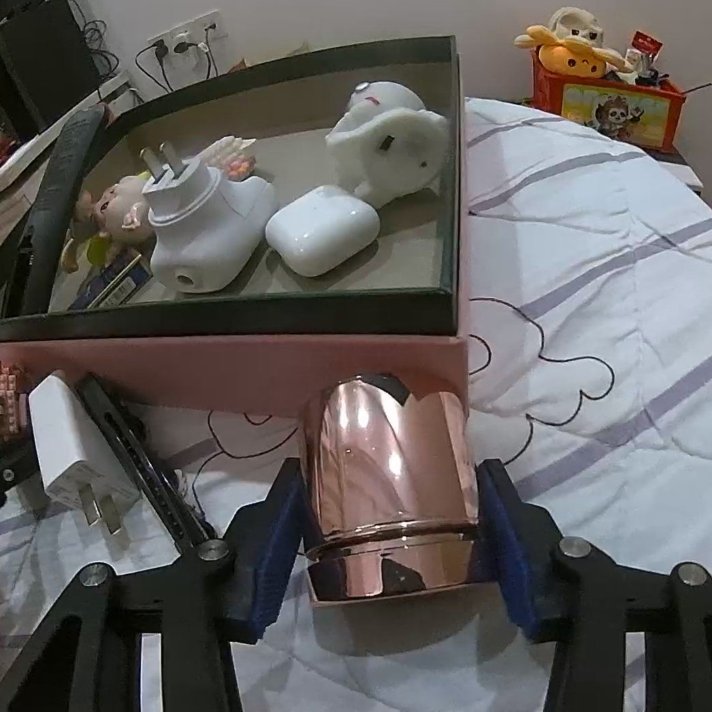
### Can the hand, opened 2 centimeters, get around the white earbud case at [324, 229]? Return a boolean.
False

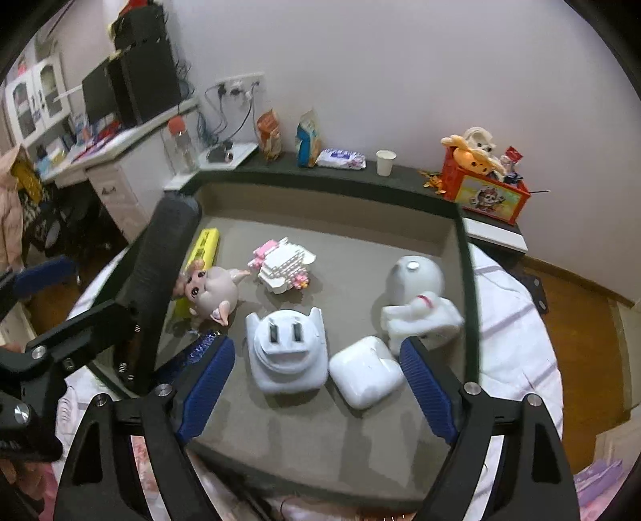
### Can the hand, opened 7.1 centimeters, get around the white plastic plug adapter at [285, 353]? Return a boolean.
True

